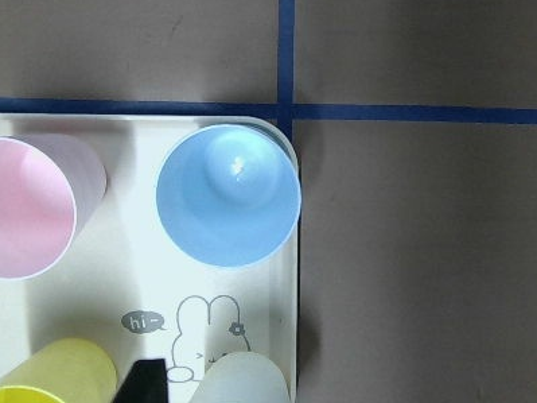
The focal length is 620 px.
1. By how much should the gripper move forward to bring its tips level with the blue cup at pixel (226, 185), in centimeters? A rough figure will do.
The fingertips would draw level with the blue cup at pixel (226, 185) after a forward move of 25 centimeters.
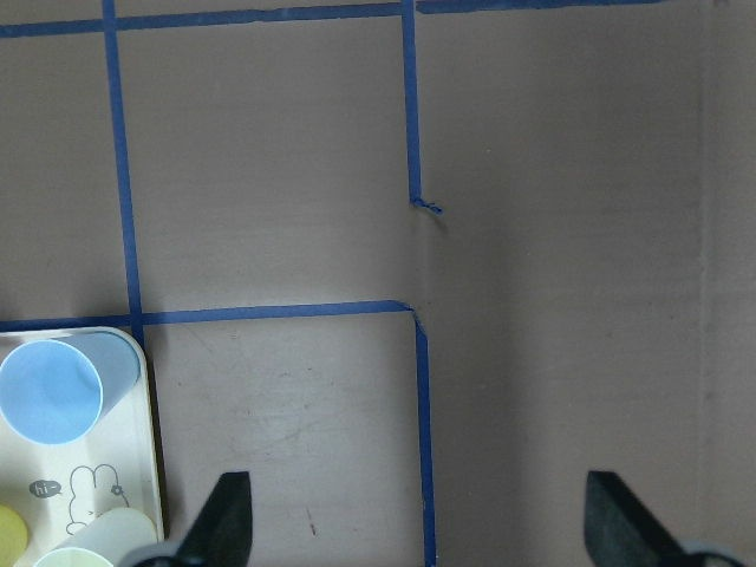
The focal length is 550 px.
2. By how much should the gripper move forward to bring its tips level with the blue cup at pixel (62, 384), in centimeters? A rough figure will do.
The fingertips would draw level with the blue cup at pixel (62, 384) after a forward move of 28 centimeters.
